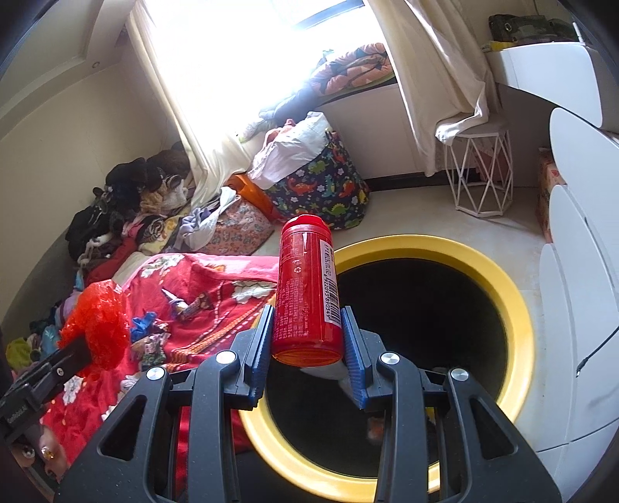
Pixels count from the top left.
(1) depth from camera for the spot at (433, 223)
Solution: 1028 mm
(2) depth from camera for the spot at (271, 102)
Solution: 1391 mm
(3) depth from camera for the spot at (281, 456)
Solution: 127 mm
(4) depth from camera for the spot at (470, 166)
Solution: 1021 mm
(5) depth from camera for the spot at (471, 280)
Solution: 197 mm
